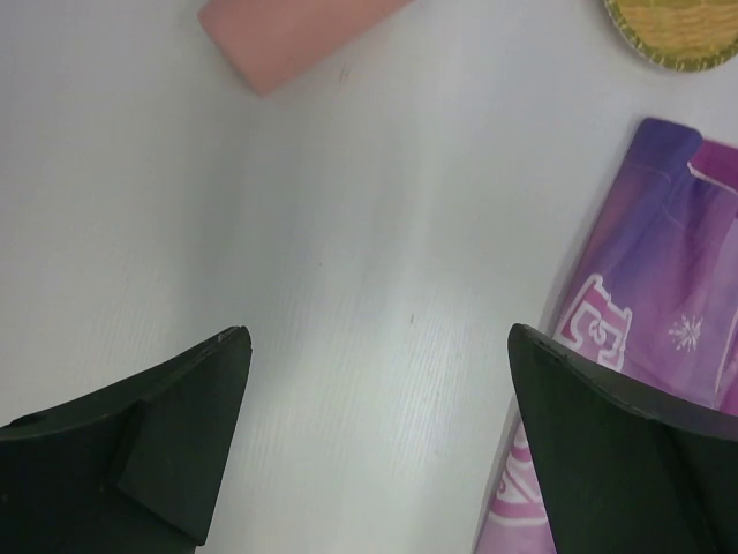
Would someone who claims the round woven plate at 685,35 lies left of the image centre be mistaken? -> yes
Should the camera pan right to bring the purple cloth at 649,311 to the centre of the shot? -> yes
